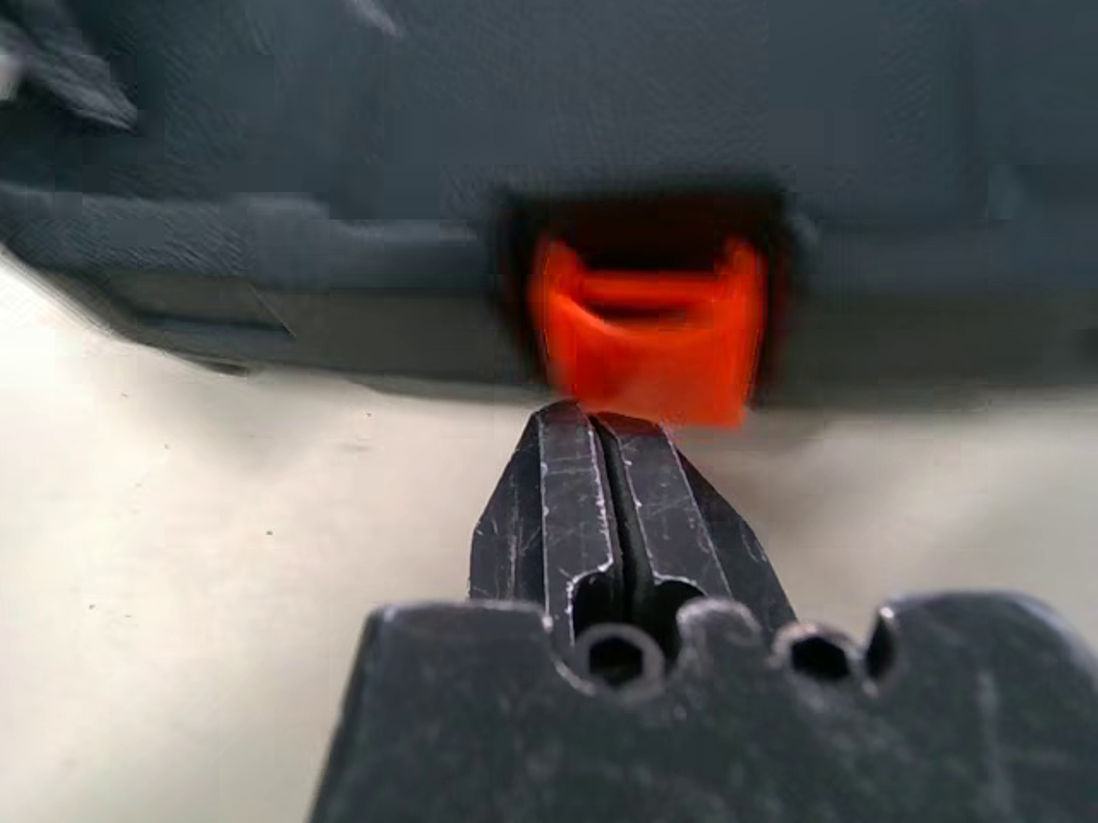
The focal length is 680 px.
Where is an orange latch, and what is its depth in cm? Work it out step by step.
Location: (642, 343)
Edges: (541, 332), (760, 332)
Span in pixels = 760 − 541 = 219 px
Physical span ≈ 2.4 cm
Distance = focal length × physical span / span in pixels = 680 × 2.4 / 219 = 7.5 cm
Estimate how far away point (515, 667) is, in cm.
4.9
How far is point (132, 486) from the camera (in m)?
0.138
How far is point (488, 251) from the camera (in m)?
0.071
